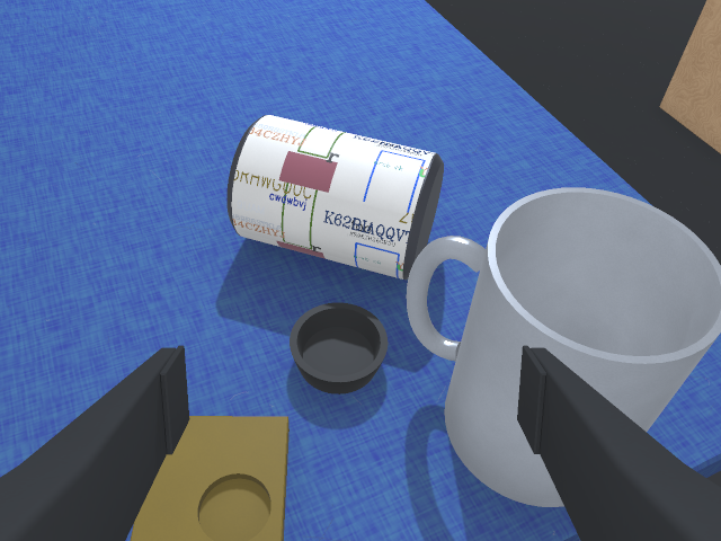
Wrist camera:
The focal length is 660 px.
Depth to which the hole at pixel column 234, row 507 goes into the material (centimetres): 0.5
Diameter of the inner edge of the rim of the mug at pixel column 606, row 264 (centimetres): 8.3
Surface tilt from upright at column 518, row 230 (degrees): 0
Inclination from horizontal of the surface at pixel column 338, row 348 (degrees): 0
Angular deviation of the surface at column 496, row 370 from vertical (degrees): 0
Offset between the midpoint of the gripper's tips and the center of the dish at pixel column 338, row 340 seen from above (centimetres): 12.5
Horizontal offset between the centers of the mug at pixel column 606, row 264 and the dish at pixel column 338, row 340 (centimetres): 10.5
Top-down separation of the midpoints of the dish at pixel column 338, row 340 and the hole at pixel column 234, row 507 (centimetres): 9.7
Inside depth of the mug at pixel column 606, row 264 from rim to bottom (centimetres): 11.2
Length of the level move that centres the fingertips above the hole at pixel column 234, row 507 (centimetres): 5.9
